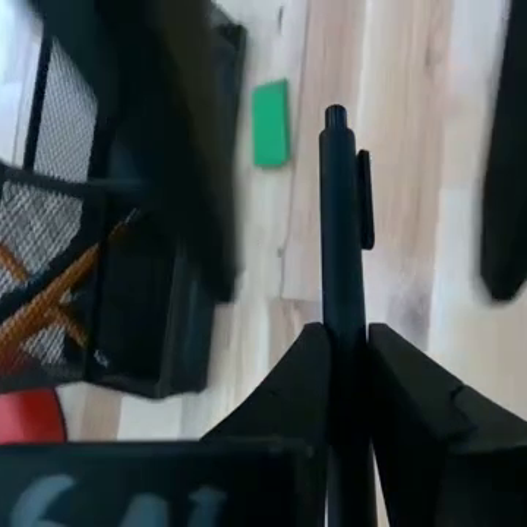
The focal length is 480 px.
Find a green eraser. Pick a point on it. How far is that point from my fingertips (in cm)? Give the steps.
Where the fingertips would meet: at (351, 351), depth: about 11.0 cm
Green eraser: at (270, 125), depth: about 25.2 cm
Ahead = object depth - fingertip depth = 25.2 - 11.0 = 14.2 cm
Right of the fingertips: about -3.0 cm
Down from the fingertips: about -9.5 cm
Straight-line distance = sqrt(ahead^2 + right^2 + down^2) = sqrt(14.2^2 + (-3.0)^2 + (-9.5)^2) = 17.3 cm
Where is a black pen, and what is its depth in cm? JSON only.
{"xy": [343, 220], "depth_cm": 11.2}
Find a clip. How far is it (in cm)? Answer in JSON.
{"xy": [365, 198], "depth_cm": 11.7}
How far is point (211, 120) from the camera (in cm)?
7.5
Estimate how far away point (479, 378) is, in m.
0.204
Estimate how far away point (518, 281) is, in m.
0.078
